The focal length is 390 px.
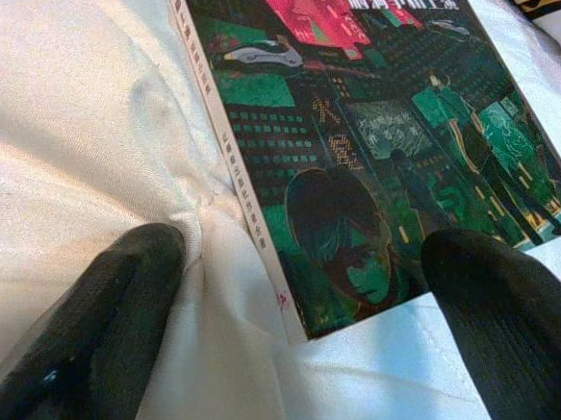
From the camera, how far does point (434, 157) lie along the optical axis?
137 mm

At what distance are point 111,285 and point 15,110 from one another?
55 millimetres

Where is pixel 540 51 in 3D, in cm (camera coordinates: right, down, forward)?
(14.3, -8.8, 21.1)

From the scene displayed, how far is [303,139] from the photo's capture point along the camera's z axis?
0.118m

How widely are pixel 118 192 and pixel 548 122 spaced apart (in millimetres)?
199

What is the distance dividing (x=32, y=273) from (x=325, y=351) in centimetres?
7.3

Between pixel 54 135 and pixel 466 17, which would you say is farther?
pixel 466 17

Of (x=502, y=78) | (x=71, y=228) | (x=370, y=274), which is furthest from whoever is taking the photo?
(x=502, y=78)

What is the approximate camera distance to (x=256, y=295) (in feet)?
0.326

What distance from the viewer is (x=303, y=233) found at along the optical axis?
0.351 ft

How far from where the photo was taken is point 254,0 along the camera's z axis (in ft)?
0.427

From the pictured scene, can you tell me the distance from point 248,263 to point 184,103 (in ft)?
0.162

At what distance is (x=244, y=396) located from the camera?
9.0 centimetres

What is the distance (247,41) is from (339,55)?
0.034 meters

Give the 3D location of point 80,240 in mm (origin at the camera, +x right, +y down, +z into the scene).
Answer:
(-45, 7, 87)

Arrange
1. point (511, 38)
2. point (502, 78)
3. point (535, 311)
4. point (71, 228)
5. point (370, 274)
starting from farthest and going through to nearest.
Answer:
point (511, 38)
point (502, 78)
point (370, 274)
point (71, 228)
point (535, 311)

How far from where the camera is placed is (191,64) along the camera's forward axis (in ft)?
0.378

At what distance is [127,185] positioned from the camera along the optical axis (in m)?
0.096

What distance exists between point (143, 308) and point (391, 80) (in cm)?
11.7

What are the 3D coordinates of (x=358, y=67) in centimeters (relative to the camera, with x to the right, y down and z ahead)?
(2.8, -5.1, 13.8)

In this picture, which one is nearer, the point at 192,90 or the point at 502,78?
the point at 192,90

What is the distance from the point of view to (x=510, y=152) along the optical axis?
6.00 inches
